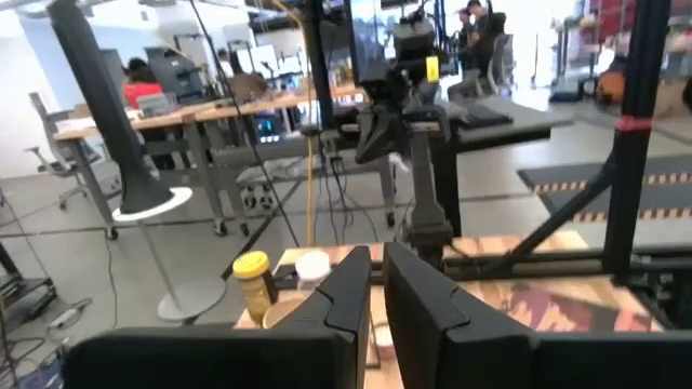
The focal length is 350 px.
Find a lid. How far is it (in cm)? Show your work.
Pixel: (251, 265)
Edge pixels: (232, 268), (268, 261)
Size in pixels = sqrt((268 - 232)^2 + (268 - 261)^2) = 37 px
True size ≈ 5.0 cm
Depth = focal length * true size / size in pixels = 350 * 5.0 / 37 = 47.3 cm
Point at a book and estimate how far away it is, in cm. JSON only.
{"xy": [544, 309], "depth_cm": 64.3}
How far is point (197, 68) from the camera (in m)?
3.45
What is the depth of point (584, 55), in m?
4.58
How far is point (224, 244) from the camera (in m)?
2.70
